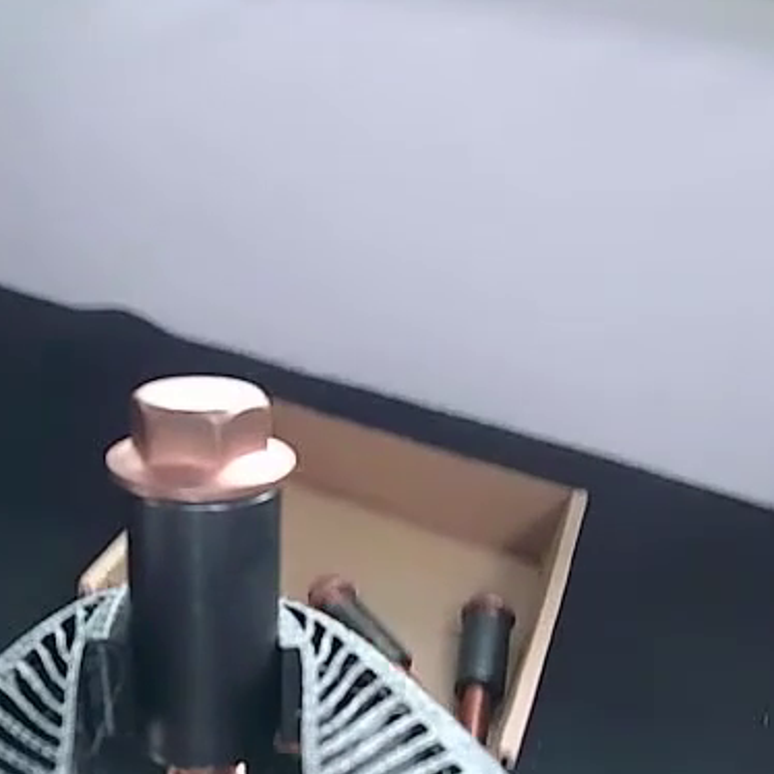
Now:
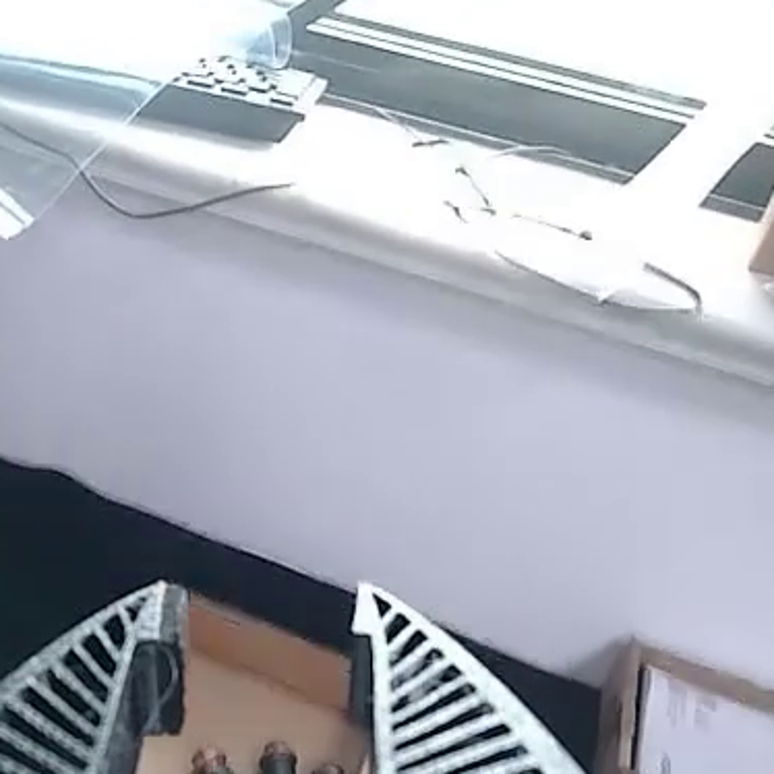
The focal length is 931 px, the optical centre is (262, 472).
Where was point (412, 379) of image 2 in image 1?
[575, 105]
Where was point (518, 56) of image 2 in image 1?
out of view
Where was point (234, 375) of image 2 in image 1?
[331, 144]
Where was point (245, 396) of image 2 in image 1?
[345, 172]
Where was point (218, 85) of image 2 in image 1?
out of view
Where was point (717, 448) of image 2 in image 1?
out of view
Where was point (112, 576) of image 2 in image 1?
hidden
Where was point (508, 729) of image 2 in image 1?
on the gripper
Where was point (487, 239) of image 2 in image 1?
out of view
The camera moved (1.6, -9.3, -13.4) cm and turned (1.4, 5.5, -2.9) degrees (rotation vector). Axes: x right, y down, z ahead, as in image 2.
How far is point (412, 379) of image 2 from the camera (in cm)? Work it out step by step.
In image 1: (575, 105)
Lens distortion: small
With the camera's turn undone = (575, 105) rotated by (-1.4, -5.5, 2.9) degrees = (493, 154)
Shift in y = 154 - 379 = -225 px
Pixels from centre = 154 - 472 = -318 px
Depth = (focal length × move down - pixels from centre × move ahead) / shift = (931 × (-9.3) - (-318) × (-13.4)) / (-225) = (-8658.3 - 4261.2) / (-225) = -12919.5 / (-225) = 57.4 cm
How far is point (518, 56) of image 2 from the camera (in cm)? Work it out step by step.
In image 1: out of view, so can't triangulate
Depth by eye ≈ 64.8 cm
